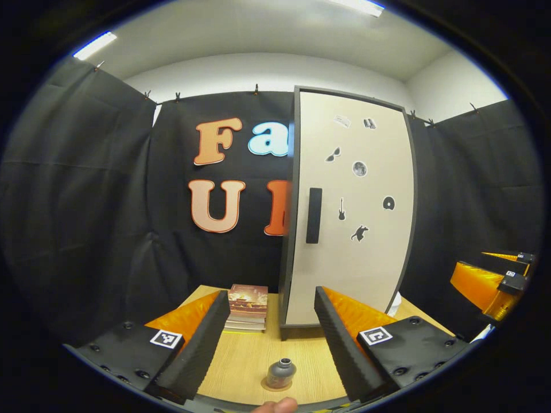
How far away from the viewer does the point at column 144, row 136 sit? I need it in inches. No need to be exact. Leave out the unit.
32

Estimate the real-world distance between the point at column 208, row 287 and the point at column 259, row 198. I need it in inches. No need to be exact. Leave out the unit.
26

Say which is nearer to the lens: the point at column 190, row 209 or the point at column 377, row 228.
point at column 377, row 228

